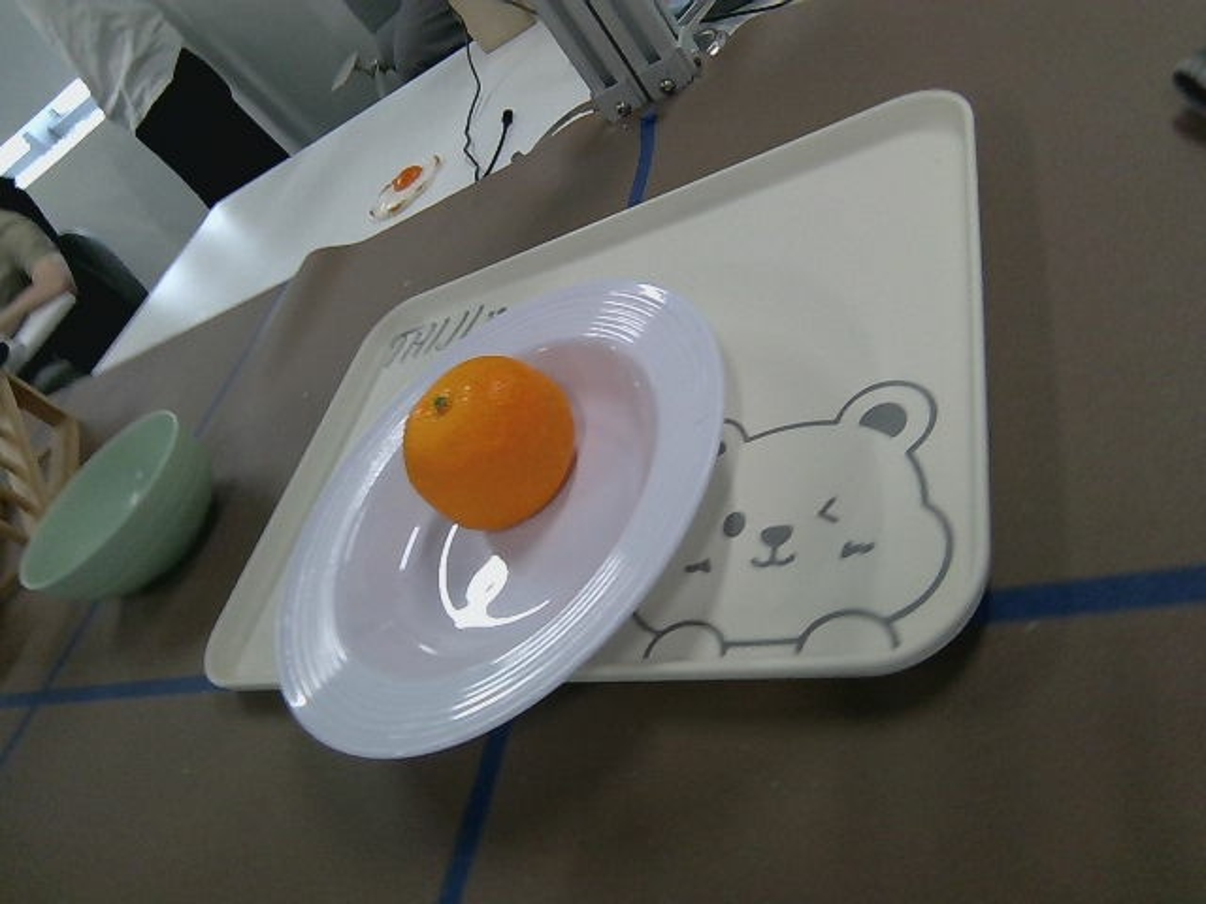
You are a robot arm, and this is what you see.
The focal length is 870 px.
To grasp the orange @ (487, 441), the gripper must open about 7.4 cm.
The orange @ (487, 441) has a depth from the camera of 35.4 cm.
